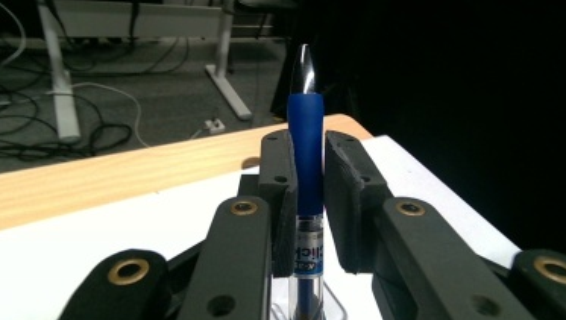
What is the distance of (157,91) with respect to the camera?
1642 millimetres

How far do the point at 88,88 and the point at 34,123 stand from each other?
313mm

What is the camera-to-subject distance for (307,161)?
104 mm

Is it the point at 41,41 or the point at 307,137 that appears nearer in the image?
the point at 307,137

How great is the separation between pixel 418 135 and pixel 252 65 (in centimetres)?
126.6

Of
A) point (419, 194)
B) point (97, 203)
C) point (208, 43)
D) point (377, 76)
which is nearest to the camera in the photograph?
point (97, 203)

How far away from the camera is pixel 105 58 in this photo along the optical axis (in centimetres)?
175.6

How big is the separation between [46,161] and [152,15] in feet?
2.445

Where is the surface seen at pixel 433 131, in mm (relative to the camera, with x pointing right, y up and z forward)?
(464, 89, 1010)

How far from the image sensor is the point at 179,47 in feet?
6.674

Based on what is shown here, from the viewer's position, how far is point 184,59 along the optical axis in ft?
6.376

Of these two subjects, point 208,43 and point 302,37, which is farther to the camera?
point 208,43

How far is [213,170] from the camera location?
0.443 metres

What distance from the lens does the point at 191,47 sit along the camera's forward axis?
2.069 metres

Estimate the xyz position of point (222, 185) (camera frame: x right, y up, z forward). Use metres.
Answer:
(-0.073, -0.031, 0.398)

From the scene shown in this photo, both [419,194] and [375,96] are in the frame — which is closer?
[419,194]

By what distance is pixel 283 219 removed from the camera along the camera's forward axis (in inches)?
3.10

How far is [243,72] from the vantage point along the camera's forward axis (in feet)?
6.445

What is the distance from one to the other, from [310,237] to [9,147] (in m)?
1.478

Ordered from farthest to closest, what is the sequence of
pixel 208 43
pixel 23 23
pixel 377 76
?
pixel 208 43 > pixel 23 23 > pixel 377 76

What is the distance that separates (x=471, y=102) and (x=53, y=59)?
5.127 feet

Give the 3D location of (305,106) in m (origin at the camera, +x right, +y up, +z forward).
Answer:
(0.007, 0.017, 0.103)

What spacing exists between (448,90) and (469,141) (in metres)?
0.169
